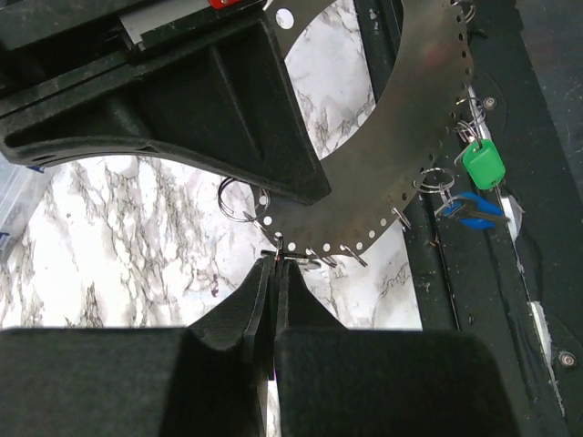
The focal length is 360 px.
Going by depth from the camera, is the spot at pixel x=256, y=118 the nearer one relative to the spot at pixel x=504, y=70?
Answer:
yes
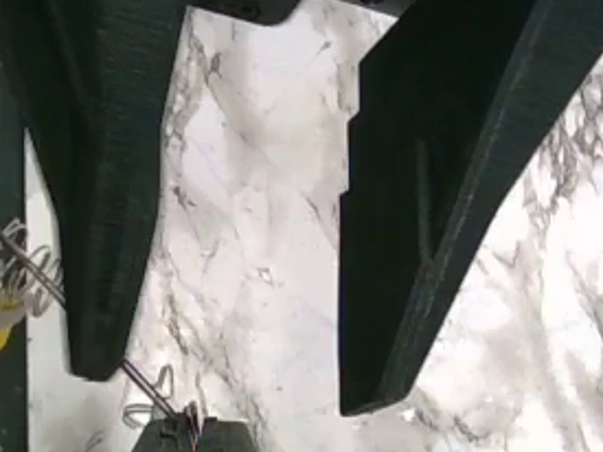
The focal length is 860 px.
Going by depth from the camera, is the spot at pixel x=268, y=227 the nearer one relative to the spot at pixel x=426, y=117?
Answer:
no
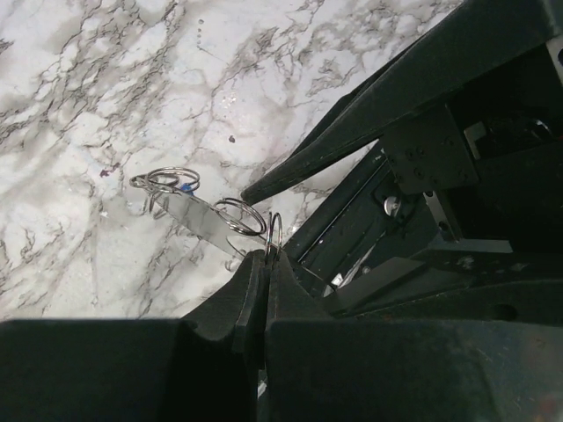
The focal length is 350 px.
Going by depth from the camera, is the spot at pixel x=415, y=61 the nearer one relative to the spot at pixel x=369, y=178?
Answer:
yes
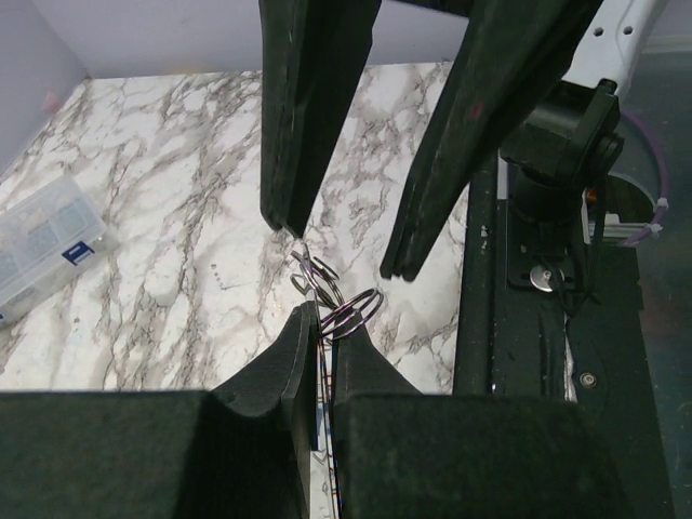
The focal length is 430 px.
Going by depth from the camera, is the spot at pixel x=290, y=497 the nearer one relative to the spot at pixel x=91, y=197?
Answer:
yes
